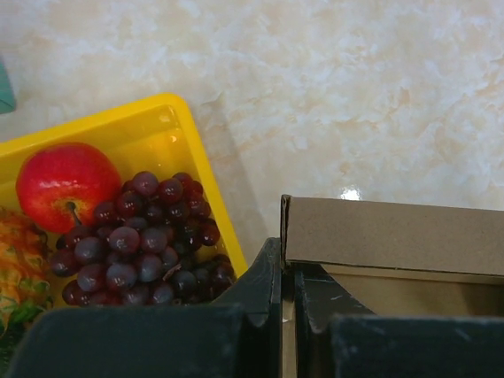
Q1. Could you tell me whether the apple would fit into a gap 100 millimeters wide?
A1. yep

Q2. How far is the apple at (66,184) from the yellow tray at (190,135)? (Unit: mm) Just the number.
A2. 104

